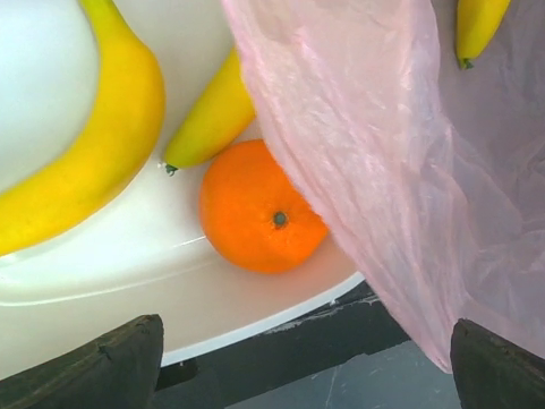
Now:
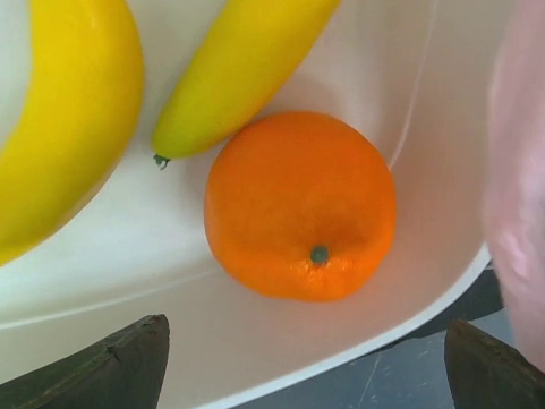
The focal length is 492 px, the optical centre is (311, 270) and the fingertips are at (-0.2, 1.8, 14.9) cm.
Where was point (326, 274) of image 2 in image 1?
[286, 235]
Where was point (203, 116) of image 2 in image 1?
[202, 132]
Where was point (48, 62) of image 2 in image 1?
[109, 91]
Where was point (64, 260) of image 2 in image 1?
[91, 249]
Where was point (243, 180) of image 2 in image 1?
[228, 172]
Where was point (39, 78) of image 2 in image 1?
[102, 99]
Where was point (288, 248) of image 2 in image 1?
[258, 212]
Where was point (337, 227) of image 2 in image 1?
[290, 199]
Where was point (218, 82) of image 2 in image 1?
[212, 111]
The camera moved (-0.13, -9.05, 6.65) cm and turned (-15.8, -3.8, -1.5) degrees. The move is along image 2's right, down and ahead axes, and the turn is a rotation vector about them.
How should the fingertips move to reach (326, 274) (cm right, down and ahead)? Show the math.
Same point in image 1: (286, 235)
Lens distortion: small
With the camera's turn undone = (286, 235) rotated by (15.8, 3.8, 1.5) degrees = (321, 92)
Parallax in y = 92 - 274 = -182 px
Pixels from centre = 92 - 270 = -178 px
Depth = (focal length * move down - pixels from centre * move ahead) / parallax = (492 * (-9.05) - (-178) * 6.65) / (-182) = (-4452.6 - (-1183.7)) / (-182) = -3268.9 / (-182) = 18.0 cm
Right of the camera = (x - centre x) * depth / focal length = (326 - 311) * 18.0 / 492 = 0.5 cm
Down from the camera = (y - centre y) * depth / focal length = (274 - 270) * 18.0 / 492 = 0.1 cm
Offset = (right, down, depth) - fingertips = (0.5, 0.1, 18.0) - (-0.2, 1.8, 14.9) = (0.7, -1.7, 3.1) cm
Would closing now pinch that exact spot? no
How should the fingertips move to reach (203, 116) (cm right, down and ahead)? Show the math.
Same point in image 1: (202, 132)
Lens distortion: small
With the camera's turn undone = (202, 132) rotated by (15.8, 3.8, 1.5) degrees = (230, -31)
Parallax in y = -31 - 116 = -147 px
Pixels from centre = -31 - 270 = -301 px
Depth = (focal length * move down - pixels from centre * move ahead) / parallax = (492 * (-9.05) - (-301) * 6.65) / (-147) = (-4452.6 - (-2001.65)) / (-147) = -2450.95 / (-147) = 16.7 cm
Right of the camera = (x - centre x) * depth / focal length = (203 - 311) * 16.7 / 492 = -3.7 cm
Down from the camera = (y - centre y) * depth / focal length = (116 - 270) * 16.7 / 492 = -5.2 cm
Offset = (right, down, depth) - fingertips = (-3.7, -5.2, 16.7) - (-0.2, 1.8, 14.9) = (-3.5, -7.0, 1.8) cm
Would closing now pinch that exact spot? no
